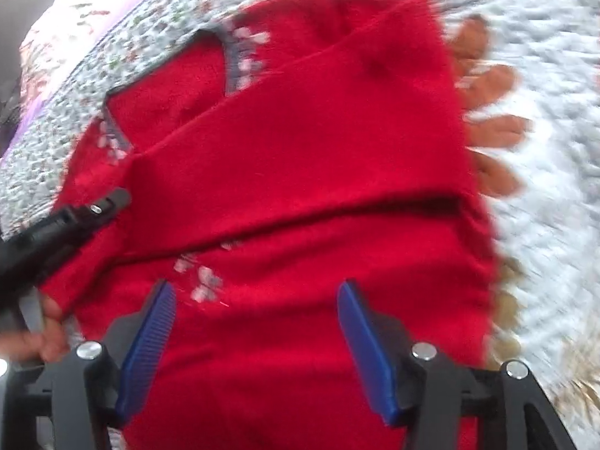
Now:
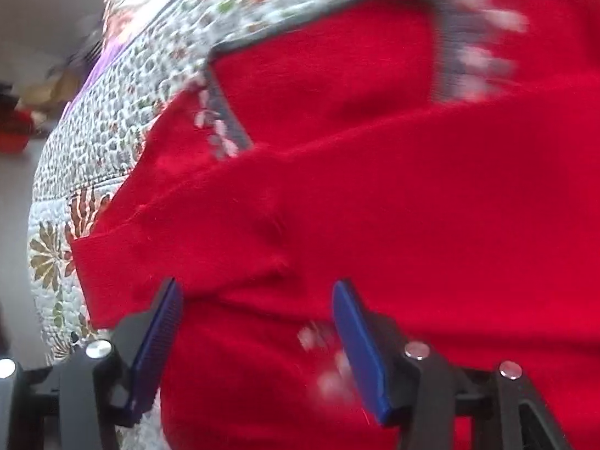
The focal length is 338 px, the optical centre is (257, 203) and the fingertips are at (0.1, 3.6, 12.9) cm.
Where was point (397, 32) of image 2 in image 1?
[206, 61]
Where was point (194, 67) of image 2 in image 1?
[96, 108]
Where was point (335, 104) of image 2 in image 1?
[177, 112]
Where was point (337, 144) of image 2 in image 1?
[177, 137]
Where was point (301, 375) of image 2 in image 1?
[183, 296]
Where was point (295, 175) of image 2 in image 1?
[157, 163]
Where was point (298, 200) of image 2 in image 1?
[160, 176]
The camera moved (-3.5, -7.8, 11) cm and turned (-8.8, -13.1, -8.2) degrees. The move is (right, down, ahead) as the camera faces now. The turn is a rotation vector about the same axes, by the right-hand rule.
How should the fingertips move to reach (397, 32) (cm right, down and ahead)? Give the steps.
Match in image 1: (206, 61)
Lens distortion: too large to triangulate
Depth by eye ~ 14.6 cm
Right of the camera ~ 7.1 cm
Down from the camera ~ -8.7 cm
Offset = (right, down, depth) - fingertips = (7.1, -8.7, 14.6) - (0.1, 3.6, 12.9) = (7.0, -12.3, 1.7) cm
Would the fingertips close on that exact spot? no
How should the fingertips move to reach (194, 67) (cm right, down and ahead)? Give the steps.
Match in image 1: (96, 108)
Lens distortion: too large to triangulate
Depth by eye ~ 25.7 cm
Right of the camera ~ -5.2 cm
Down from the camera ~ -11.0 cm
Offset = (right, down, depth) - fingertips = (-5.2, -11.0, 25.7) - (0.1, 3.6, 12.9) = (-5.3, -14.6, 12.8) cm
Would the fingertips close on that exact spot? no
